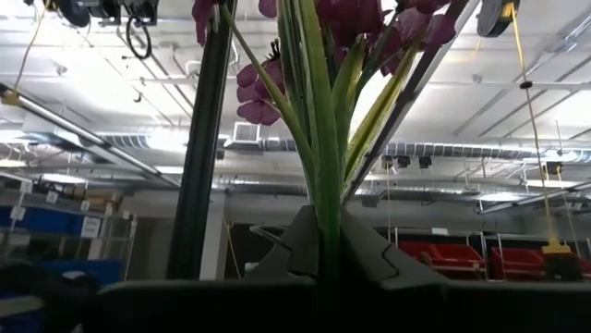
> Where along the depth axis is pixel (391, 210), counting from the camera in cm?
Close to 455cm.
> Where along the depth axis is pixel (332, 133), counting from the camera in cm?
Close to 9cm.
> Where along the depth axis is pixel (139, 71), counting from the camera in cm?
Close to 317cm.
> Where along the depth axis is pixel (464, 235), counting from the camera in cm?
Close to 411cm.
